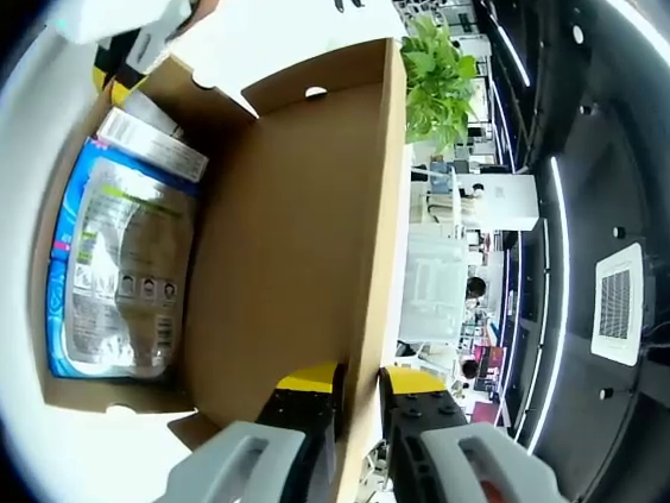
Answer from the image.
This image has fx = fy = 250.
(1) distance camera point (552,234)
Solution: I'd estimate 321.3 cm.
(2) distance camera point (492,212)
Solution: I'd estimate 431.9 cm.
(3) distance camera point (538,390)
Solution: I'd estimate 278.6 cm.
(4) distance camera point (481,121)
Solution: I'd estimate 472.7 cm.
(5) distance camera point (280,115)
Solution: I'd estimate 20.5 cm.
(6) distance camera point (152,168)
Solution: I'd estimate 17.2 cm.
